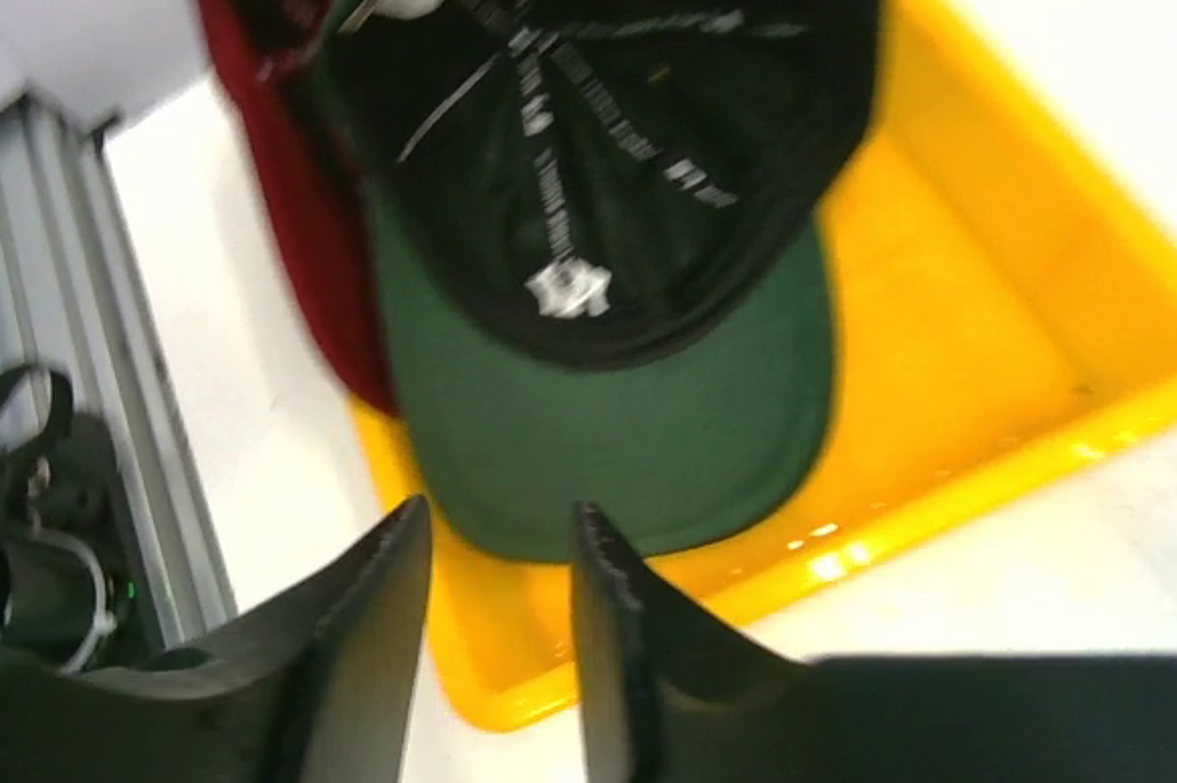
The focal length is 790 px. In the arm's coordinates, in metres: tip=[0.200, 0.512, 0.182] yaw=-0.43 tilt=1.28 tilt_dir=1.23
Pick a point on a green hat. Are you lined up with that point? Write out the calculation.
Green hat: pixel (600, 136)
Spot straight below the gripper: (630, 629)
Offset right in the picture ≈ -0.001 m
Offset up in the picture ≈ 0.201 m
Picture right, in the arm's axes = (cos(yaw), sin(yaw)) = (cos(-0.43), sin(-0.43)) = (0.909, -0.417)
Picture up, in the arm's axes = (-sin(yaw), cos(yaw)) = (0.417, 0.909)
Move = offset right × picture right + offset up × picture up = -0.001 × (0.909, -0.417) + 0.201 × (0.417, 0.909) = (0.083, 0.183) m
Target = tip + move = (0.200, 0.512) + (0.083, 0.183) = (0.283, 0.695) m
Distance to move = √(0.083² + 0.183²) = 0.201 m
Lined up (within 0.02 m)? 0.201 ≥ 0.02, so no
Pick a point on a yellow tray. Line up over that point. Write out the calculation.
Yellow tray: pixel (1008, 287)
Spot straight below the gripper: (630, 629)
Offset right in the picture ≈ 0.143 m
Offset up in the picture ≈ 0.114 m
Picture right, in the arm's axes = (cos(yaw), sin(yaw)) = (cos(-0.43), sin(-0.43)) = (0.909, -0.417)
Picture up, in the arm's axes = (-sin(yaw), cos(yaw)) = (0.417, 0.909)
Move = offset right × picture right + offset up × picture up = 0.143 × (0.909, -0.417) + 0.114 × (0.417, 0.909) = (0.178, 0.044) m
Target = tip + move = (0.200, 0.512) + (0.178, 0.044) = (0.378, 0.556) m
Distance to move = √(0.178² + 0.044²) = 0.183 m
Already lined up (within 0.02 m)? 0.183 ≥ 0.02, so no
